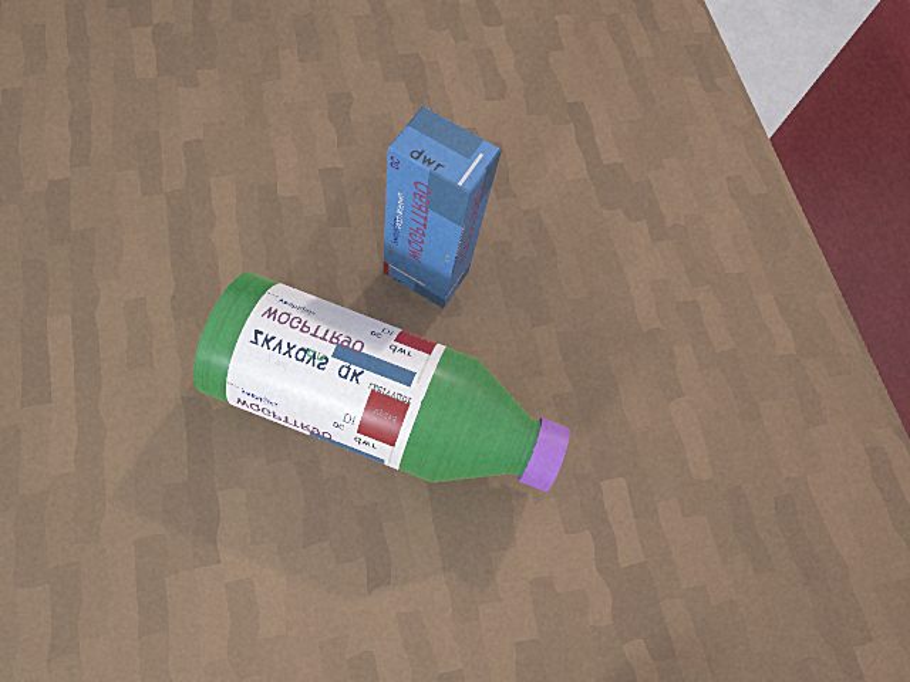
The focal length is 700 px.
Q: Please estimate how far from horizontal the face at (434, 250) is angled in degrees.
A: 90
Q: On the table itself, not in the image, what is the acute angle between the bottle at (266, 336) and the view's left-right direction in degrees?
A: 20
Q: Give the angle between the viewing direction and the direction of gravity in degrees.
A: 24
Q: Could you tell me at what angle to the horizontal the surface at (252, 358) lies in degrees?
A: 30
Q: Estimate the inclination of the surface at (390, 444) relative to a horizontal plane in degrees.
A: 58
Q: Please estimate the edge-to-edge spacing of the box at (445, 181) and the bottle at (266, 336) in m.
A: 0.03
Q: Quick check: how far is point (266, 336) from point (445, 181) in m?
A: 0.10
